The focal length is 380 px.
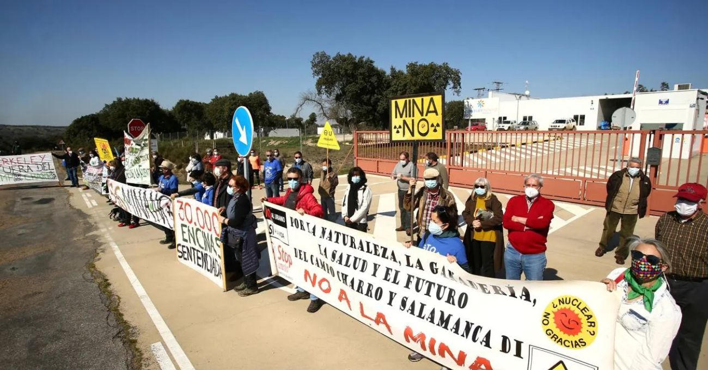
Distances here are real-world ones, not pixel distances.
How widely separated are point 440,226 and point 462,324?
0.94 m

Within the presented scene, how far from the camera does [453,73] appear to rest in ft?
153

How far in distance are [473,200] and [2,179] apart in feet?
71.4

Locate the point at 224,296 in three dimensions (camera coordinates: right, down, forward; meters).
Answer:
(-1.89, 1.63, 5.48)

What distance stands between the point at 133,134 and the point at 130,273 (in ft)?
30.5

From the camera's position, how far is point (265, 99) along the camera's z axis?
74.0 metres

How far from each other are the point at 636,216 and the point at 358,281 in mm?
5116

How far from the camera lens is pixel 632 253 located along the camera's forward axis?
2.67 m

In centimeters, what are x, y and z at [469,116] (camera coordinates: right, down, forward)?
(1854, -1095, 6041)

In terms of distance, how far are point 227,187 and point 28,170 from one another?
60.2 ft

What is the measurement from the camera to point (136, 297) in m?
5.57

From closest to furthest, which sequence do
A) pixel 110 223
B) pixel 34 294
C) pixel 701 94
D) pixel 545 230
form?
pixel 545 230, pixel 34 294, pixel 110 223, pixel 701 94

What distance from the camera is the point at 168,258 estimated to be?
23.8ft

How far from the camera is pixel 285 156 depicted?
30641mm

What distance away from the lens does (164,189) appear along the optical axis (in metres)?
8.02

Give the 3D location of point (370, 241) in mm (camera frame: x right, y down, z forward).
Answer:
(171, 601, 4023)

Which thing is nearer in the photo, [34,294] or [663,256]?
[663,256]

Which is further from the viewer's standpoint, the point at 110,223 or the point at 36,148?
the point at 36,148

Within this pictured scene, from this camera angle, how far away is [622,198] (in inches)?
247

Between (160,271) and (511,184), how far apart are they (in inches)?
410

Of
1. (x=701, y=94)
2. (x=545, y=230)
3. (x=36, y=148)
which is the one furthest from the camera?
(x=36, y=148)

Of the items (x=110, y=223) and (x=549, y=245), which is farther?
(x=110, y=223)

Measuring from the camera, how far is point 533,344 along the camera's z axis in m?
2.79
